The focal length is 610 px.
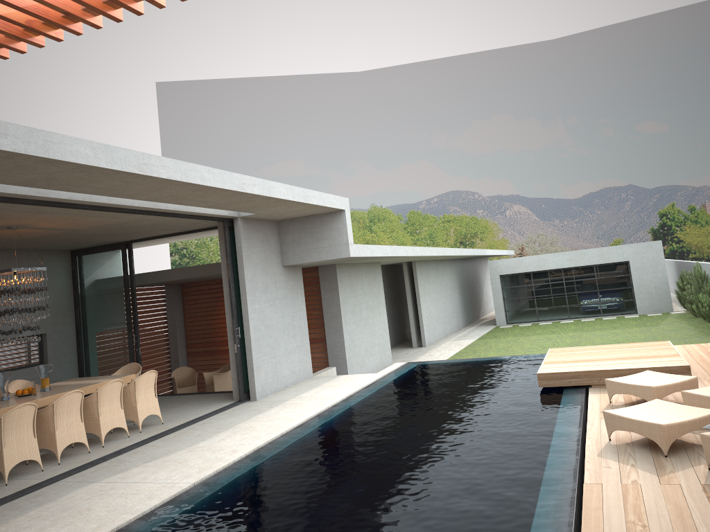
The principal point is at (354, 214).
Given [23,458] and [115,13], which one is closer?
[115,13]

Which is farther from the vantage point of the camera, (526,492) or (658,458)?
(658,458)

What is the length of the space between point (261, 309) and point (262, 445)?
3922 mm

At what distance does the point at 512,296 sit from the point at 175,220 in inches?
733

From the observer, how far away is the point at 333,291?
14842mm

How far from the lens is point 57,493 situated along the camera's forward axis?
653 cm

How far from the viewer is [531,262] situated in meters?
25.7

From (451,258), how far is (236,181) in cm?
1680

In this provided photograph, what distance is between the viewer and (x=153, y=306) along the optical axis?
16356 mm

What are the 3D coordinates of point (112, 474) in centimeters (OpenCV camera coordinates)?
(-278, 299, 703)

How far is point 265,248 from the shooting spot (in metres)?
11.8

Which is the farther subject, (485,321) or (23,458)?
(485,321)

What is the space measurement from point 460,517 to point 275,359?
7.25 metres

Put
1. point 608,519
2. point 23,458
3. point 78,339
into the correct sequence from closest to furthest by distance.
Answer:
point 608,519 < point 23,458 < point 78,339

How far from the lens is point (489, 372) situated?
10944 mm

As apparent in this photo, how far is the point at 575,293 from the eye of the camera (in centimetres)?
2512

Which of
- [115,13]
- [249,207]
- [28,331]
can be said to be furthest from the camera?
[28,331]

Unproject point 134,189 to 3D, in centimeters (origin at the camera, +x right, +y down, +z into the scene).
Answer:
(-265, -30, 737)

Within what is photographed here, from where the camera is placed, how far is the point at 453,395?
9247mm

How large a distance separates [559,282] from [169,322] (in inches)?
636

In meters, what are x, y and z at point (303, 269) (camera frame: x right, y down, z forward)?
(-1.30, 1.39, 15.45)

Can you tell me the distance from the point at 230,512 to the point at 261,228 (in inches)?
270

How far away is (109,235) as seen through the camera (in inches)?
459
